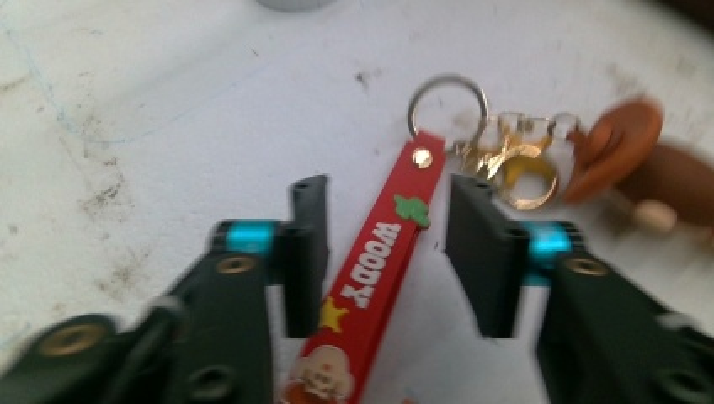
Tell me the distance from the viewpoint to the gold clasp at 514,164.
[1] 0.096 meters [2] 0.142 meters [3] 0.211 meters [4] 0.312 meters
2

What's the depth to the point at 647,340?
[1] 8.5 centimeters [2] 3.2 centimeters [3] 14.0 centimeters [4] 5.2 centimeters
4

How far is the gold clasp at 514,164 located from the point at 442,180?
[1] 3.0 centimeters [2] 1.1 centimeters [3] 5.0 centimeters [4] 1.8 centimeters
1

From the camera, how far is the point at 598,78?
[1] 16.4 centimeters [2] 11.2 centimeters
1

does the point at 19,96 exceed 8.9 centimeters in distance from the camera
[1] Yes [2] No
1

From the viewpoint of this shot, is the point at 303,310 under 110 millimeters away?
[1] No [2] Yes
2

